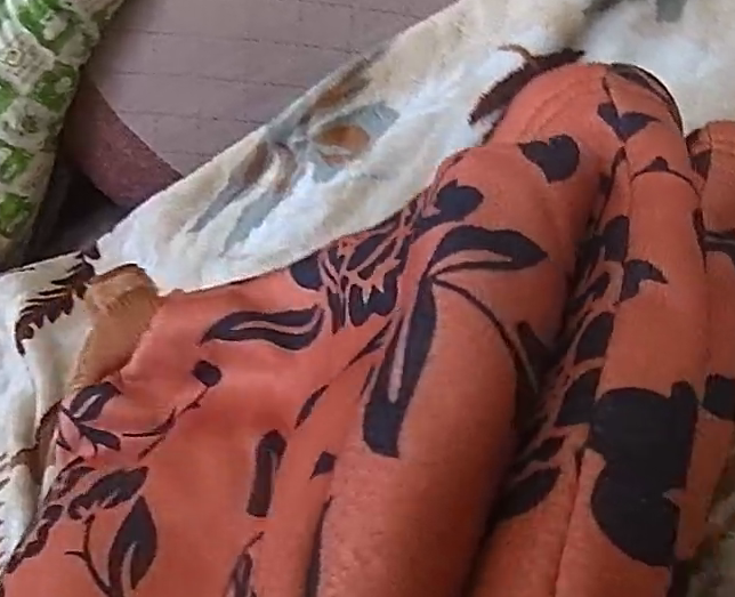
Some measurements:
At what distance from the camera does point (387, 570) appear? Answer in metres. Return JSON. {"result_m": 0.077}
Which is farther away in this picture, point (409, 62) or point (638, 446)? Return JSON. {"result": "point (409, 62)"}
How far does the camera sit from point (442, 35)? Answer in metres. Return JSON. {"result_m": 0.351}
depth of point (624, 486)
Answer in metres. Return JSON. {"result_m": 0.078}
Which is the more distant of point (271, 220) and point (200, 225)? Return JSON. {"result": "point (200, 225)"}
